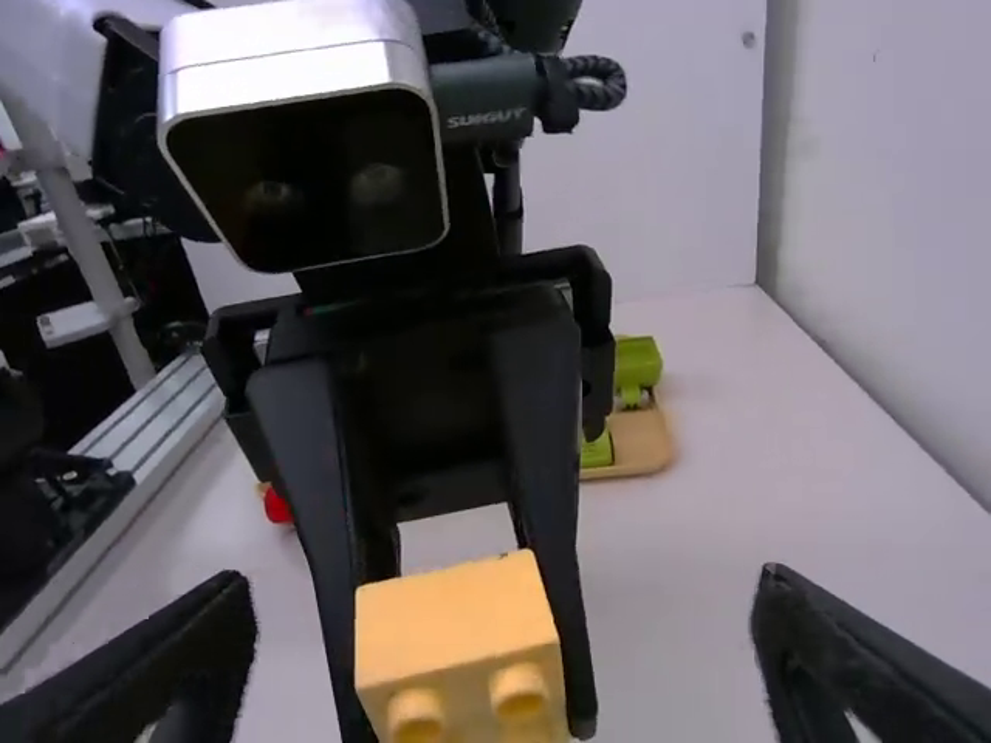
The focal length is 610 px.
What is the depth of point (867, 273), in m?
0.594
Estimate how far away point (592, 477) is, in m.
0.514
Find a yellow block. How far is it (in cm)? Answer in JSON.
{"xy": [460, 641], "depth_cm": 9.4}
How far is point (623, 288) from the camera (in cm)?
86.1
